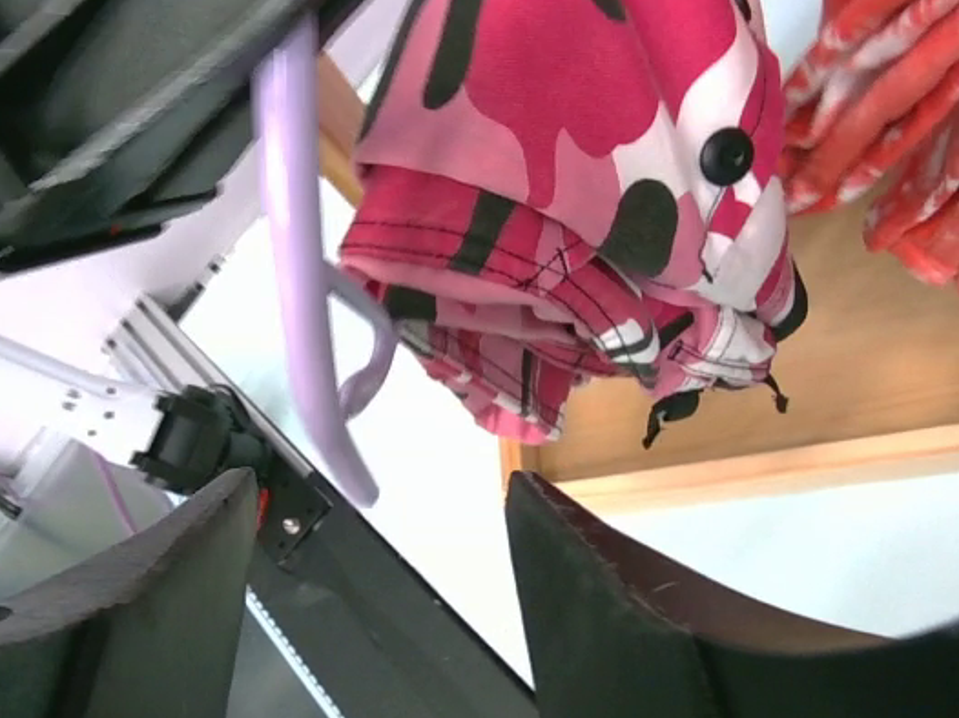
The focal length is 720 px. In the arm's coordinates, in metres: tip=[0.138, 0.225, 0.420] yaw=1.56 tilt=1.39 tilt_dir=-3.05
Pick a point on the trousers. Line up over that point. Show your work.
Trousers: pixel (578, 199)
Where the gripper would land: (684, 676)
Gap right in the image ≈ 0.043 m (measured parallel to the ground, though from here the point appears left of the landing spot)
Gap up in the image ≈ 0.091 m
Image right, in the arm's axes = (cos(yaw), sin(yaw)) = (cos(1.56), sin(1.56)) = (0.011, 1.000)
Image up, in the arm's axes = (-sin(yaw), cos(yaw)) = (-1.000, 0.011)
Move = gap right × image right + gap up × image up = 0.043 × (0.011, 1.000) + 0.091 × (-1.000, 0.011) = (-0.091, 0.044) m
New position = tip + move = (0.138, 0.225) + (-0.091, 0.044) = (0.047, 0.269) m
Distance to move = √((-0.091)² + 0.044²) = 0.101 m
Lined up already (within 0.02 m)? 0.101 ≥ 0.02, so no
